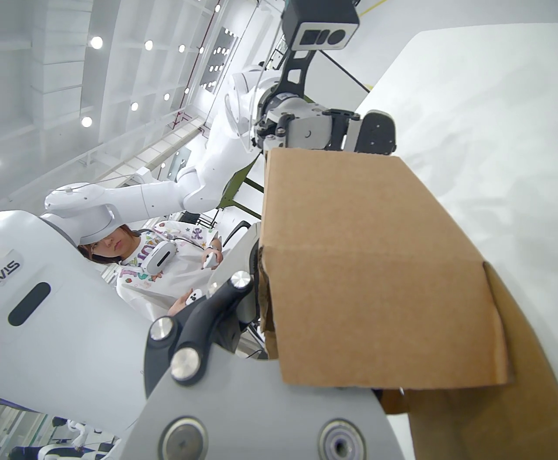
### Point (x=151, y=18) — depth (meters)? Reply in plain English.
I'd estimate 3.88 metres.

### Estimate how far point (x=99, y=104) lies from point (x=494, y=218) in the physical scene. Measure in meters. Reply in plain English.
Close to 5.96 metres.

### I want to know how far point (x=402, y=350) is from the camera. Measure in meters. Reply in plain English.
Roughly 0.06 metres from the viewpoint.

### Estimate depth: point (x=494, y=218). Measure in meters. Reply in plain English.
I'd say 0.17 metres.

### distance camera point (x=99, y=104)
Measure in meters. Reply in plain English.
4.06 metres, roughly.

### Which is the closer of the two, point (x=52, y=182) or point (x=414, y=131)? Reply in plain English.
point (x=414, y=131)

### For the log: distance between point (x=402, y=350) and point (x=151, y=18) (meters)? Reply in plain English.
Just about 6.22 metres.

